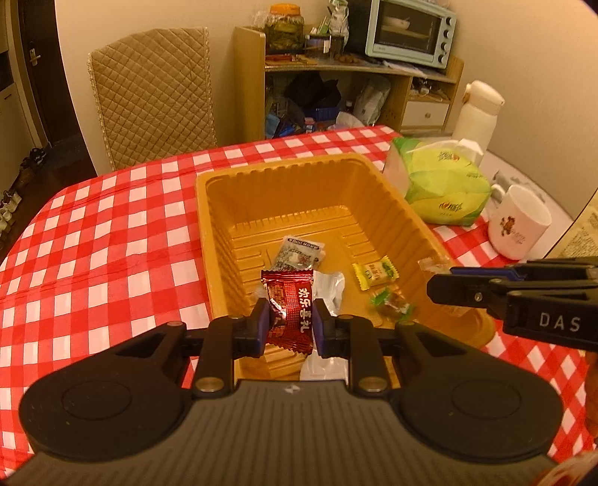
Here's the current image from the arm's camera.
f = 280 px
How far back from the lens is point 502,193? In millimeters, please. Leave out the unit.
301
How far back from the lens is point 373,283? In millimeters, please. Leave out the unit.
269
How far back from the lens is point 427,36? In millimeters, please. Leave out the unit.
813
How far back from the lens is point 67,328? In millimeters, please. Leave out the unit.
209
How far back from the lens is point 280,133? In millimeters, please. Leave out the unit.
921
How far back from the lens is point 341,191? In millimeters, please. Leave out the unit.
343
